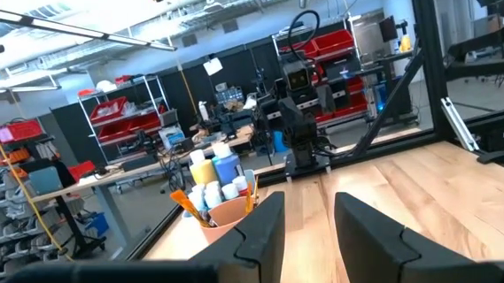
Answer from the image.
1. I need to center on the orange cup at pixel 228,213. Shift left or right?
A. left
B. right
A.
2. Where along the depth axis is the orange cup at pixel 228,213, counting from the camera?
A. 22 cm
B. 36 cm
C. 57 cm
B.
3. Which way, up or down in the wrist camera picture, should the jaws move so they point straight at the orange cup at pixel 228,213?
A. down
B. up
A.
